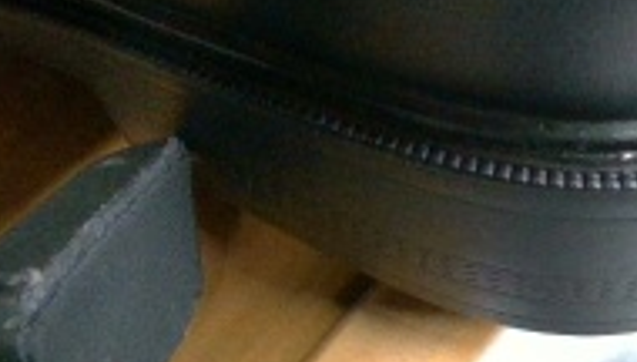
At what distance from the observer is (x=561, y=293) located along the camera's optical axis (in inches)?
2.99

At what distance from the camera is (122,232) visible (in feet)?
0.263

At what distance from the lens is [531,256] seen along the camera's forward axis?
72mm

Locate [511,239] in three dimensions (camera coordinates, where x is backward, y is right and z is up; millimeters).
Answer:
(-71, 19, -6)

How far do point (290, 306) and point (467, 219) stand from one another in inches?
2.23

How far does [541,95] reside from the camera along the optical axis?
62 mm

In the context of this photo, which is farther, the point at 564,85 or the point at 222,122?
the point at 222,122

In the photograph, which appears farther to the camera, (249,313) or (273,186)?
(249,313)

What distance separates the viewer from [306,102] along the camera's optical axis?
0.245ft

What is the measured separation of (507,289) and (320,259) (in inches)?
1.98

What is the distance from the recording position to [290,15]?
70mm

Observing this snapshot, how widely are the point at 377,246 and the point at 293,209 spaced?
0.012 meters

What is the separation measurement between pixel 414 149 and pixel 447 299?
0.082 feet

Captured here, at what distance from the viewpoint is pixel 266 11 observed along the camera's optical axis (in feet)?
0.236

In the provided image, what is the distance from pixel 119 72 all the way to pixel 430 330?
6.1cm

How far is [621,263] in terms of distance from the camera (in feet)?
0.230

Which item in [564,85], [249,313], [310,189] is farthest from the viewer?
[249,313]

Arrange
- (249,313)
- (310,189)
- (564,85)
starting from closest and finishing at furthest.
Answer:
(564,85) → (310,189) → (249,313)

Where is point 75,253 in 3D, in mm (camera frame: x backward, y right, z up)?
(-74, -22, -7)

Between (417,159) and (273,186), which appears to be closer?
(417,159)

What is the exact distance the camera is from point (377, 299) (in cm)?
11.9

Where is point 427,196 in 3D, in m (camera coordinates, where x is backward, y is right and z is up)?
(-0.072, 0.011, -0.001)
